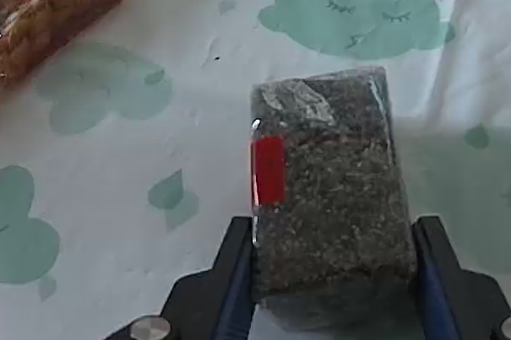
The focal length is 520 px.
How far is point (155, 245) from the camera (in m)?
0.139
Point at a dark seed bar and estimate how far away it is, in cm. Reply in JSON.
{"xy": [328, 186], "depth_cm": 11.2}
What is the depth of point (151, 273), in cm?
13.3
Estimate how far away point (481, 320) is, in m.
0.079
